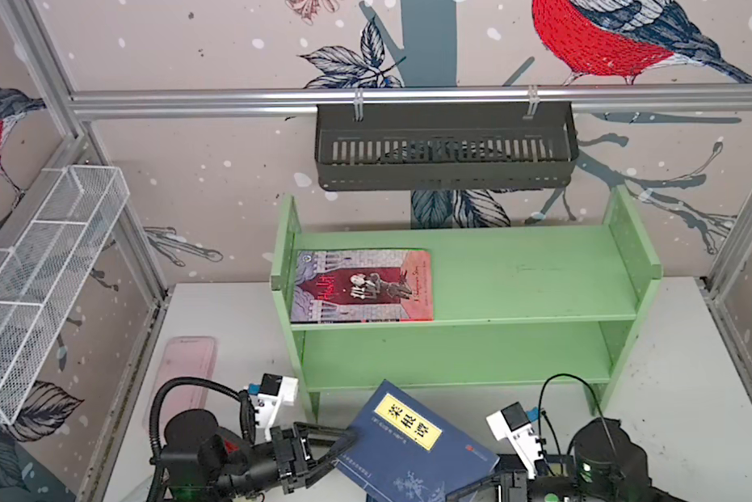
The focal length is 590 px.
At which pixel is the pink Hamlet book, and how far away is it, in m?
(327, 287), 0.838 m
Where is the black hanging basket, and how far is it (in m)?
(383, 151), 1.073 m
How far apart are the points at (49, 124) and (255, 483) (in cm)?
68.7
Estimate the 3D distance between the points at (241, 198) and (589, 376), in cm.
70.9
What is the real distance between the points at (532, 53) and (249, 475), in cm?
75.4
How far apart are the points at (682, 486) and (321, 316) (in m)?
0.640
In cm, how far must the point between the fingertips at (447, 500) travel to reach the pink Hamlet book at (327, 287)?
33.9
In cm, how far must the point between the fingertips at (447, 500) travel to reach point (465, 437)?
7.9
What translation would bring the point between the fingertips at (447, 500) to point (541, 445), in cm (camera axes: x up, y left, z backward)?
7.0, -11.1, 1.2
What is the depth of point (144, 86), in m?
0.923
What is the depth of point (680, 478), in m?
0.953
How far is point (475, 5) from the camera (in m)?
0.868
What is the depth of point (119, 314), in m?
1.142
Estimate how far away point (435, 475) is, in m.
0.726
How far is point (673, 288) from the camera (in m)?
1.222
